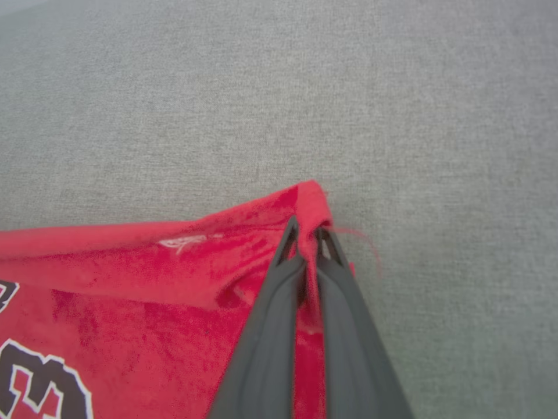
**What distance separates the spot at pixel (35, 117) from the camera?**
About 24.1 centimetres

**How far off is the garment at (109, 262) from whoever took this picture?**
About 17.4 centimetres

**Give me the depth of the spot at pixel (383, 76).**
About 17.2 centimetres

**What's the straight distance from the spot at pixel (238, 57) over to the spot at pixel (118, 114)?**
About 9.6 centimetres

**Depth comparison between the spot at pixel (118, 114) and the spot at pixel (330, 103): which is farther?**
The spot at pixel (118, 114)

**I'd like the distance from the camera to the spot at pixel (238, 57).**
About 20.6 centimetres

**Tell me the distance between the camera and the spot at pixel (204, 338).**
About 14.9 centimetres

